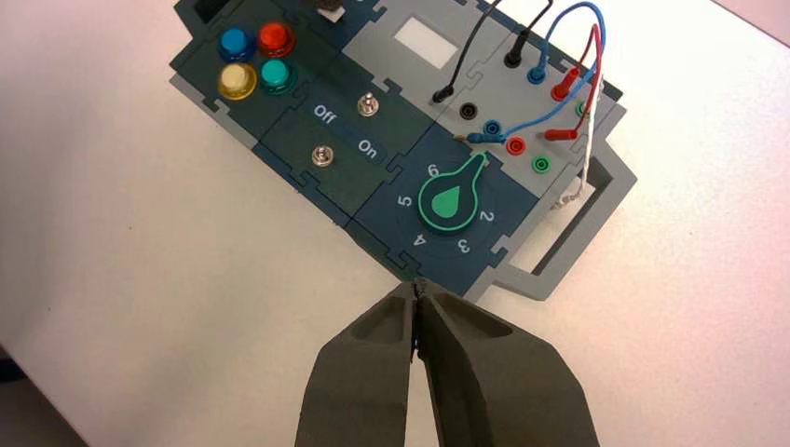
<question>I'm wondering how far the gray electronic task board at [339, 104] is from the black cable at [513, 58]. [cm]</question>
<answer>14.0 cm</answer>
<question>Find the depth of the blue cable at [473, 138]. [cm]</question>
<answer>28.8 cm</answer>
